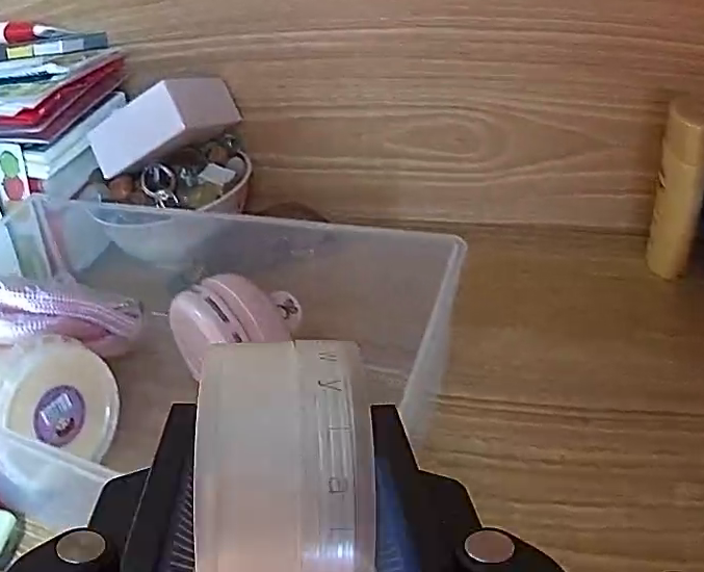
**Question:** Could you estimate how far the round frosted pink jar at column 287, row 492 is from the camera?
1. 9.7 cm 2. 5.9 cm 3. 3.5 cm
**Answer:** 1. 9.7 cm

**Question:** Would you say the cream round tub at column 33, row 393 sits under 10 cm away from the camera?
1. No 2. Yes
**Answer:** 1. No

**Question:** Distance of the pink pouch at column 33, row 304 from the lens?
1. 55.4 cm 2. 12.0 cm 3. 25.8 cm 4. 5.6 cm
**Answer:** 3. 25.8 cm

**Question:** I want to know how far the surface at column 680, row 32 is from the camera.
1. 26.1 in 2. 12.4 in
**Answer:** 2. 12.4 in

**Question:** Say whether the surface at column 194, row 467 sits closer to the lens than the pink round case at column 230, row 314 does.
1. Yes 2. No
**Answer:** 1. Yes

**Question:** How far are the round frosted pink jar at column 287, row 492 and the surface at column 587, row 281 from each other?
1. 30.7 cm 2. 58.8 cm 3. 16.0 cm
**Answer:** 1. 30.7 cm

